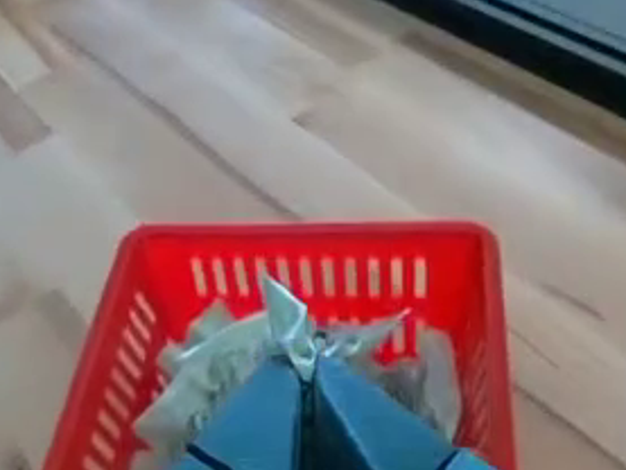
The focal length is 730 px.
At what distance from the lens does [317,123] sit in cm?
34.7

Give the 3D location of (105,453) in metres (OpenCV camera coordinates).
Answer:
(-0.058, 0.061, 0.198)

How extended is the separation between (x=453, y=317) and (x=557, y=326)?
48 mm

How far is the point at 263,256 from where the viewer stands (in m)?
0.230

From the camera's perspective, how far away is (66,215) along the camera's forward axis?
32.5 centimetres

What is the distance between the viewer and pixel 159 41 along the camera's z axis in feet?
1.357

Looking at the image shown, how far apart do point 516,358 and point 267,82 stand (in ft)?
0.636

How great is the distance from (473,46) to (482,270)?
7.82 inches

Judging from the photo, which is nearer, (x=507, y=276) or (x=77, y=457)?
(x=77, y=457)

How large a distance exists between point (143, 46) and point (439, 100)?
0.173 metres

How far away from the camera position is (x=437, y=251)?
221 mm

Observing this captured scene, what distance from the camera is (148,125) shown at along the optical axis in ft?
1.189

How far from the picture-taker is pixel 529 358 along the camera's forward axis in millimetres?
250

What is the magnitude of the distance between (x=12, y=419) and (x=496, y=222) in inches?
7.72

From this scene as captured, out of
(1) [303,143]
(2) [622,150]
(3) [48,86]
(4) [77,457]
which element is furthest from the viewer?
(3) [48,86]

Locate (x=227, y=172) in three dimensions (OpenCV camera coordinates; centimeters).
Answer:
(-3.9, -2.8, 33.1)

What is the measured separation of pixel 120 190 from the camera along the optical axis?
1.087ft

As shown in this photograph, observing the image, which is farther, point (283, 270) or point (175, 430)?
point (283, 270)

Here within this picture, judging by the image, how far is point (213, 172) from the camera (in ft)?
1.091

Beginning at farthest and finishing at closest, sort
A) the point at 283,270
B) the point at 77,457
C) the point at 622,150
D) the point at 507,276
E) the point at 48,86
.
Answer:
1. the point at 48,86
2. the point at 622,150
3. the point at 507,276
4. the point at 283,270
5. the point at 77,457

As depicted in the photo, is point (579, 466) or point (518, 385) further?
point (518, 385)

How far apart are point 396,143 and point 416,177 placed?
0.023 metres

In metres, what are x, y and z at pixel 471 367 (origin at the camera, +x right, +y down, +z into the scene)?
(0.044, 0.038, 0.212)
